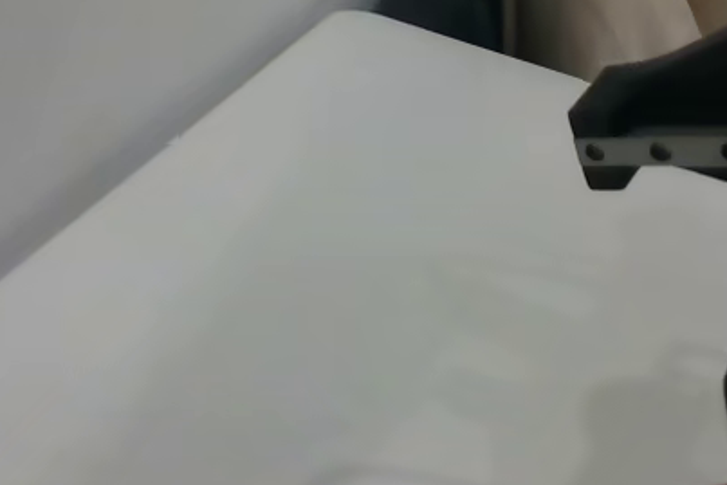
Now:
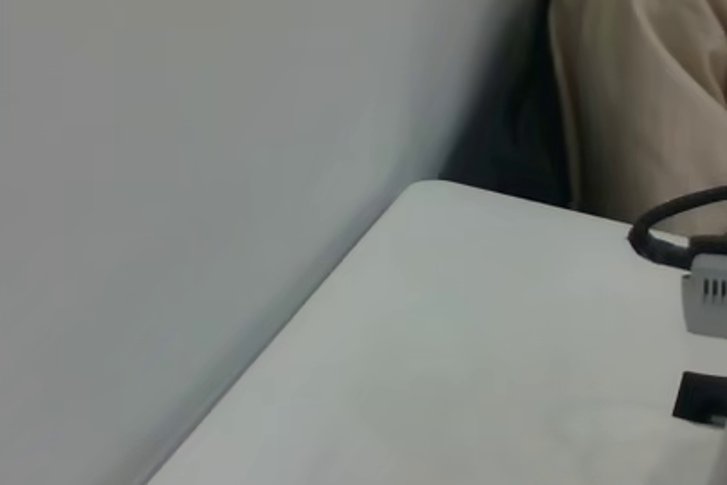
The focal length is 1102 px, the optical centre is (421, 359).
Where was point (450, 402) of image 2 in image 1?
[363, 215]
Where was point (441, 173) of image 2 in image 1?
[368, 6]
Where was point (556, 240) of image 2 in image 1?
[488, 78]
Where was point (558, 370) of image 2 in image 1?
[481, 197]
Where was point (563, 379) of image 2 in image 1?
[487, 206]
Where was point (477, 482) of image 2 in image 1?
[387, 292]
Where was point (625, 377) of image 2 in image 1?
[551, 211]
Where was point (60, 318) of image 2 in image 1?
out of view
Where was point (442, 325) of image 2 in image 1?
[360, 141]
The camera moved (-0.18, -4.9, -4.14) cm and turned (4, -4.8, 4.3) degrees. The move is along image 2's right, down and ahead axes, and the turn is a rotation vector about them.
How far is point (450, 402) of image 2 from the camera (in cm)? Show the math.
Match in image 1: (363, 215)
Lens distortion: small
Without the rotation = (363, 215) rotated by (-4, 4.8, -4.3) degrees = (448, 294)
Shift in y = 294 − 402 = -108 px
Pixels from centre = 294 − 359 = -65 px
Depth = (focal length × move down − pixels from centre × move ahead) ÷ shift = (1102 × (-4.9) − (-65) × (-4.14)) ÷ (-108) = (-5399.8 − 269.1) ÷ (-108) = -5668.9 ÷ (-108) = 52.5 cm
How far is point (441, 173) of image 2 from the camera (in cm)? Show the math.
Match in image 1: (368, 6)
Lens distortion: small
Without the rotation = (368, 6) rotated by (-4, 4.8, -4.3) degrees = (438, 91)
Shift in y = 91 − 173 = -82 px
Pixels from centre = 91 − 359 = -268 px
Depth = (focal length × move down − pixels from centre × move ahead) ÷ shift = (1102 × (-4.9) − (-268) × (-4.14)) ÷ (-82) = (-5399.8 − 1109.52) ÷ (-82) = -6509.32 ÷ (-82) = 79.4 cm
